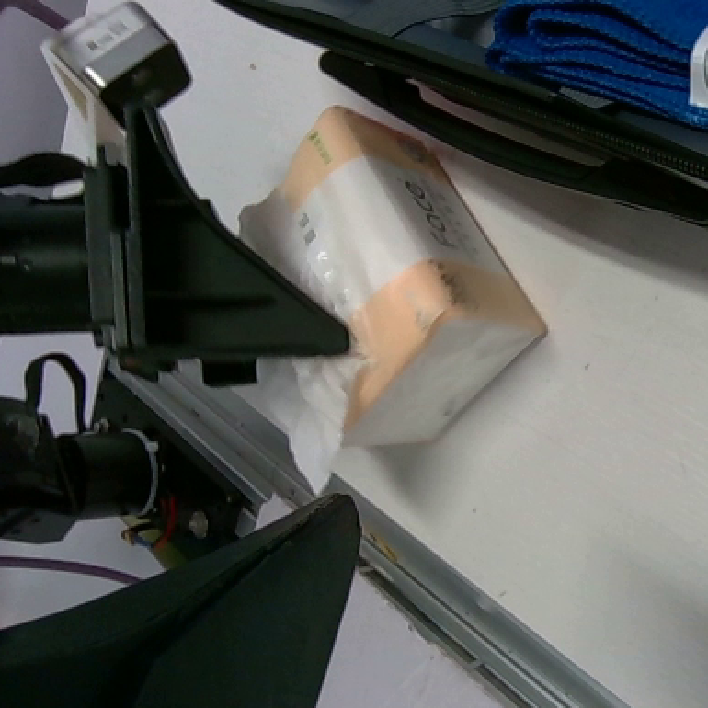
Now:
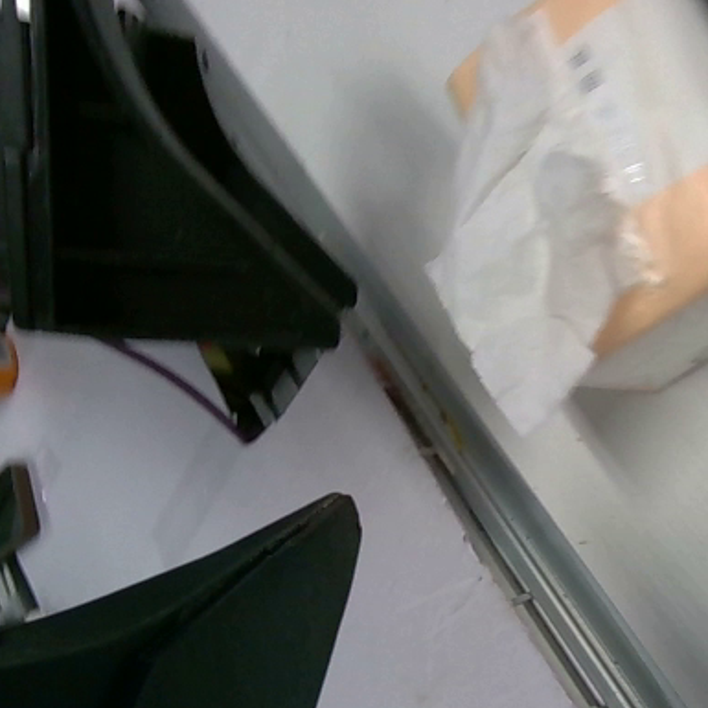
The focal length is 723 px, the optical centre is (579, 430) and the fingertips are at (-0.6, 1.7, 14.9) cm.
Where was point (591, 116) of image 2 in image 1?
[312, 262]
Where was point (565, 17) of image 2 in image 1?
[293, 196]
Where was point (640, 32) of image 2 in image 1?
[336, 199]
